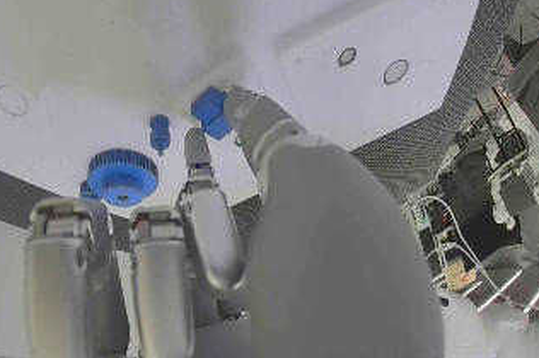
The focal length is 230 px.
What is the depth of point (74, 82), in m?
0.11
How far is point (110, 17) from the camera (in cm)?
8.8
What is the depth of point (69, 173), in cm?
16.4
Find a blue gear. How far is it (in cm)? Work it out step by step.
Position in the image: (123, 178)
Edges: (122, 149), (122, 205)
Span in the image = 205 - 149 = 56 px
Physical span ≈ 4.3 cm
Distance = focal length × physical span / span in the image = 230 × 4.3 / 56 = 17.7 cm
